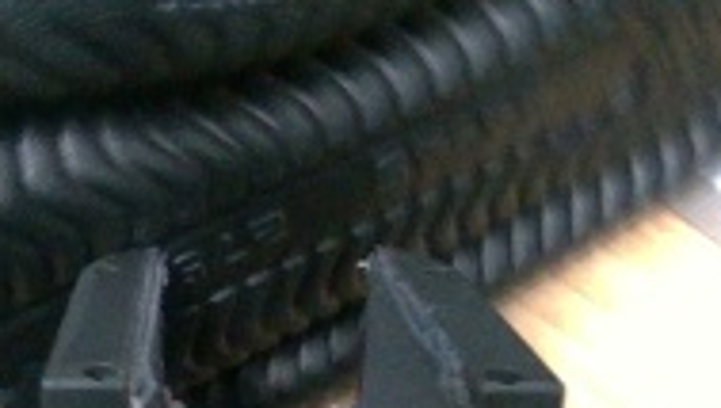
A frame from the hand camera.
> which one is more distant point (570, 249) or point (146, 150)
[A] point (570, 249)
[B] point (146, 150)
A
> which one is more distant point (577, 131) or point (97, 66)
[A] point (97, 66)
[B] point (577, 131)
B
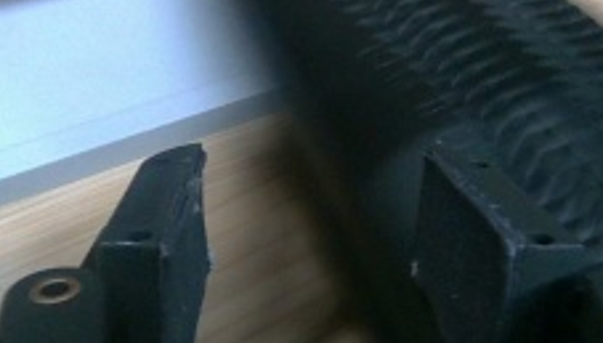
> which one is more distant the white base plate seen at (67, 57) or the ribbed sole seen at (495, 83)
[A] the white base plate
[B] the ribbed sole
A
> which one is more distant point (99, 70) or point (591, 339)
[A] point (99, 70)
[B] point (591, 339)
A
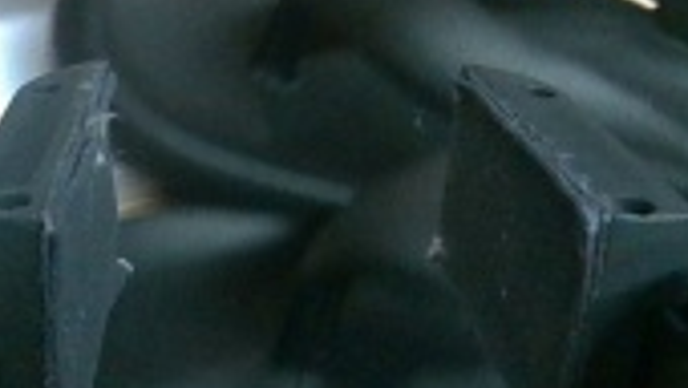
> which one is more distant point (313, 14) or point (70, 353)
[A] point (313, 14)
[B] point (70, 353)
A
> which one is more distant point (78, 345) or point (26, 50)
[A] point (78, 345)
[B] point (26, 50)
B
